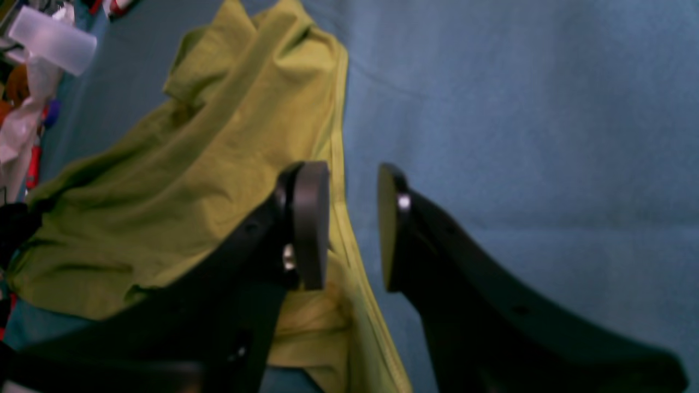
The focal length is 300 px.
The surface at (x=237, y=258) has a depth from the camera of 6.9 centimetres.
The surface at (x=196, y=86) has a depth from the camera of 29.7 centimetres.
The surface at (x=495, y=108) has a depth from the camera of 18.1 centimetres.
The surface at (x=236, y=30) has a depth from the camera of 28.1 centimetres.
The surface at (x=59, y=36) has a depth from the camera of 46.0 centimetres.
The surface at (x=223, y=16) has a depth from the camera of 28.3 centimetres.
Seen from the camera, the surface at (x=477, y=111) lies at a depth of 18.6 centimetres.
